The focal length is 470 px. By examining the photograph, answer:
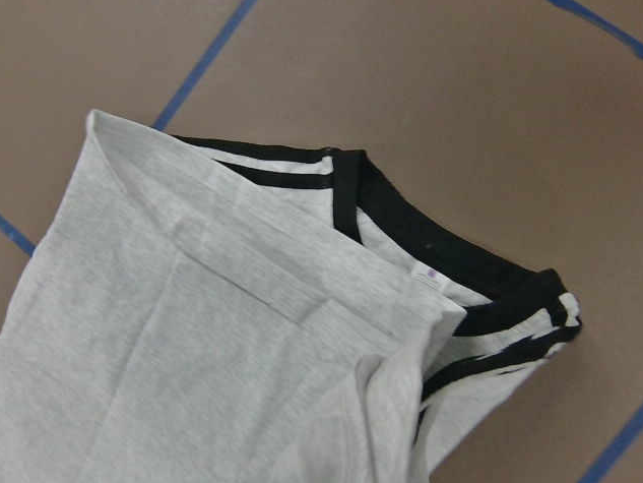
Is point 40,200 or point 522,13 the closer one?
point 522,13

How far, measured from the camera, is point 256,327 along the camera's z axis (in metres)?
0.346

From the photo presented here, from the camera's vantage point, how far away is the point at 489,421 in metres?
0.318

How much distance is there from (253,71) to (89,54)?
0.463 ft

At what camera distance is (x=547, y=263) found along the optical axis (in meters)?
0.320

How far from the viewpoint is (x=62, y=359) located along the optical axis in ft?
1.224

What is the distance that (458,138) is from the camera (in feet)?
1.099

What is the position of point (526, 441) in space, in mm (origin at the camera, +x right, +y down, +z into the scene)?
(137, 134, 314)

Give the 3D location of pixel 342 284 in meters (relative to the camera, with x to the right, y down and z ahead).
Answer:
(0.015, 0.030, 0.335)

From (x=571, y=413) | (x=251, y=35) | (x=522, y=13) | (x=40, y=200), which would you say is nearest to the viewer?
(x=571, y=413)

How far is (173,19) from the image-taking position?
37.0 cm

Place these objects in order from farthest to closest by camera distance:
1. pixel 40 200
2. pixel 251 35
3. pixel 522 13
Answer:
pixel 40 200 > pixel 251 35 > pixel 522 13

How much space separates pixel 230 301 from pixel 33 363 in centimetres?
17.3

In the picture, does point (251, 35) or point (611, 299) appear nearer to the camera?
point (611, 299)

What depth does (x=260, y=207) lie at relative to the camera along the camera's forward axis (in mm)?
349

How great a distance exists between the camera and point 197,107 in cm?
36.7

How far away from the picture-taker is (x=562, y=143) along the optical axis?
0.323 metres

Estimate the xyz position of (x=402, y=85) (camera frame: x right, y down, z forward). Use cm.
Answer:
(5.9, -11.4, 34.3)

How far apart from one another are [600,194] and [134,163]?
341 millimetres

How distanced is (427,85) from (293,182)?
0.394ft

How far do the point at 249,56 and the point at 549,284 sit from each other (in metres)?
0.274
